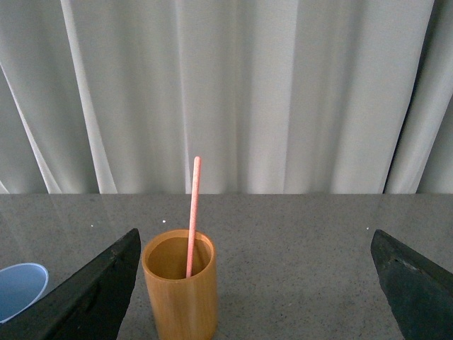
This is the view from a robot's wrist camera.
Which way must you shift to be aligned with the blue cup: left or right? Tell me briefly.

Left, no doubt.

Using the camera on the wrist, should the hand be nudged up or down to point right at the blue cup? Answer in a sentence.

Move down in the image.

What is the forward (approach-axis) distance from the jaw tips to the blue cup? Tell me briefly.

5.7 inches forward.

